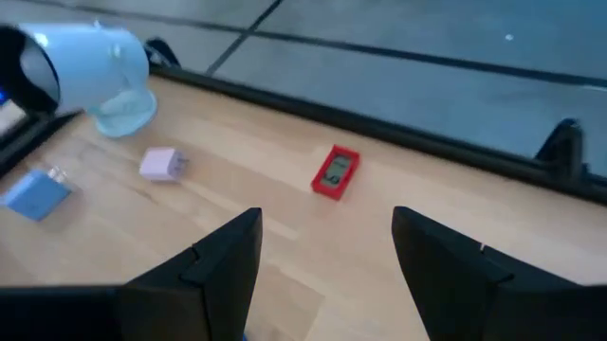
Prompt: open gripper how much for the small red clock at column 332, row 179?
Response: About 3.6 centimetres, judging by the image.

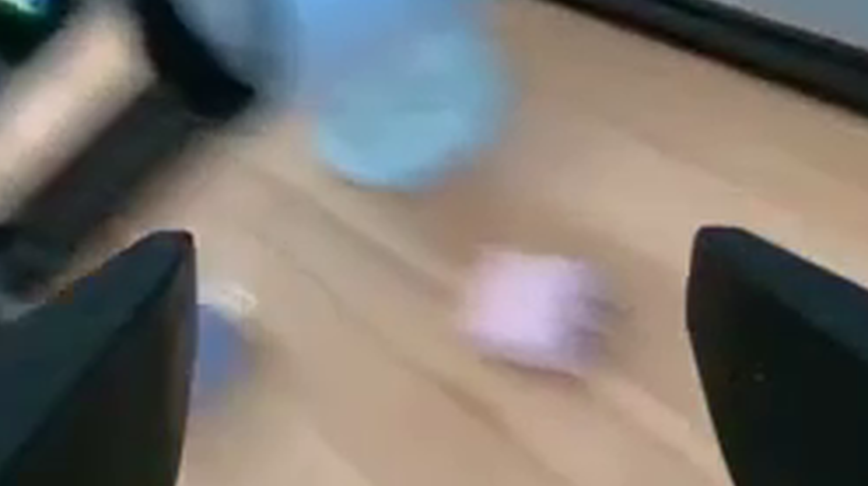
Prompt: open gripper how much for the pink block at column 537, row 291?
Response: About 5.4 centimetres, judging by the image.

